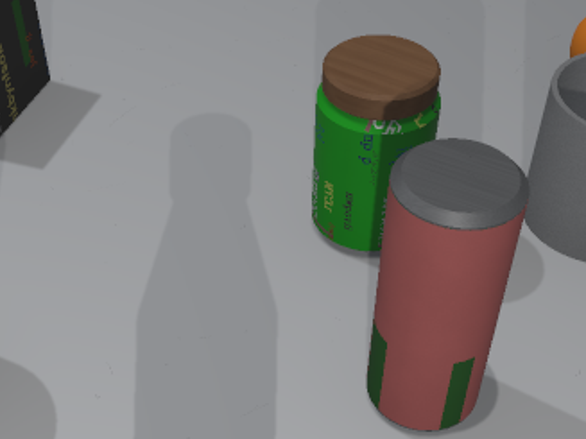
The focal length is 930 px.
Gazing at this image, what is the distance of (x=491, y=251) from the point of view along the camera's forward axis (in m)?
0.354

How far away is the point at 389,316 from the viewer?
0.391 meters

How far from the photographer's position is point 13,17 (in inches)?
22.90

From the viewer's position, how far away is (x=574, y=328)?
18.92 inches

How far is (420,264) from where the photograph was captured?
0.360 metres

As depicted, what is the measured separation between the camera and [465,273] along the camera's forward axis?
0.358m

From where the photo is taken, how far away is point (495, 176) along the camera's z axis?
35.9 cm

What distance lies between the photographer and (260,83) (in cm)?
64.4
